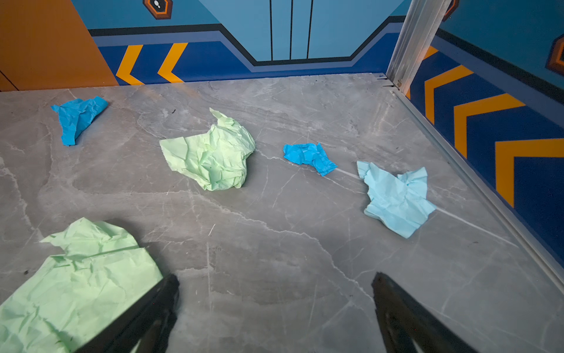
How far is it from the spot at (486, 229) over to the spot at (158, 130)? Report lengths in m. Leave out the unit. 0.397
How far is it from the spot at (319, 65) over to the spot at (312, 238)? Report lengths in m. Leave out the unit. 0.358
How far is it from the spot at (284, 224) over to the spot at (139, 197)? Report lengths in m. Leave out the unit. 0.160
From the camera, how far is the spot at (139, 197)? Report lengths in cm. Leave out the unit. 21.6
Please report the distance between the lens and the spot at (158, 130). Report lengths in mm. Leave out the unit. 290
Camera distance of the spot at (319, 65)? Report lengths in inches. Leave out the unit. 16.4
